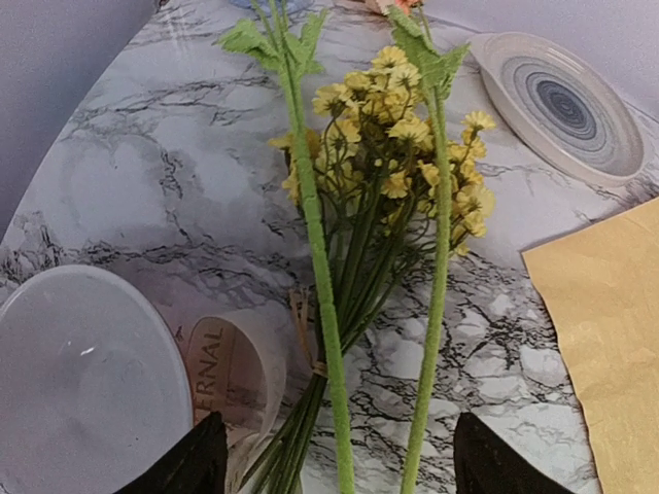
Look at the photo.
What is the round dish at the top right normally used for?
Holding or serving food

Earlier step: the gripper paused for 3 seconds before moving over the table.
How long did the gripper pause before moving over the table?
3 seconds

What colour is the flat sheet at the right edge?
The flat sheet at the right edge is tan.

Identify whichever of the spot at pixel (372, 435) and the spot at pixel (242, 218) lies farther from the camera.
spot at pixel (242, 218)

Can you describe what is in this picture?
A bunch of yellow flowers and two fuzzy green stems with leaves lie on a marbled surface, with white cups, a round dish and a tan sheet around them.

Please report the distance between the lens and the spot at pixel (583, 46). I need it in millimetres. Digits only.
293

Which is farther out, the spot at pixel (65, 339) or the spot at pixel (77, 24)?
spot at pixel (77, 24)

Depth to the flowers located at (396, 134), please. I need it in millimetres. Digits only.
174

